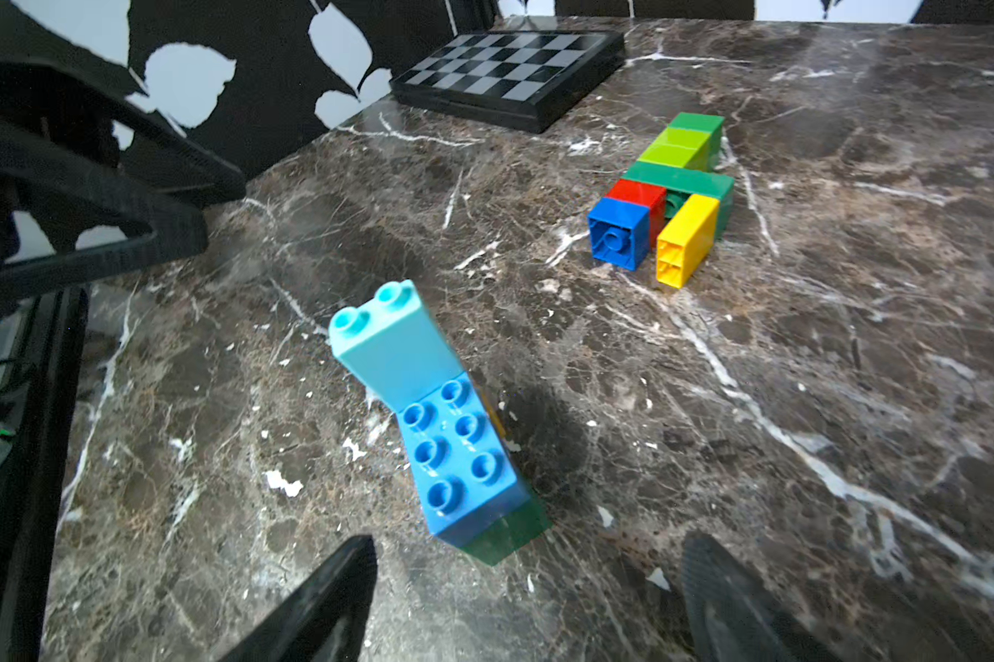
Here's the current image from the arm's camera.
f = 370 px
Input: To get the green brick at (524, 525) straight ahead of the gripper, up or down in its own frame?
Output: down
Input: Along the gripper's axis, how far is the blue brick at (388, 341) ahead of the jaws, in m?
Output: 0.047m
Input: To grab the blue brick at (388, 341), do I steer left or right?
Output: left
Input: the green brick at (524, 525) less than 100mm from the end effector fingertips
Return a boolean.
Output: true
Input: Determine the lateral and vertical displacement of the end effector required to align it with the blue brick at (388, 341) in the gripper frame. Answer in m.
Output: 0.045m to the left / 0.032m up
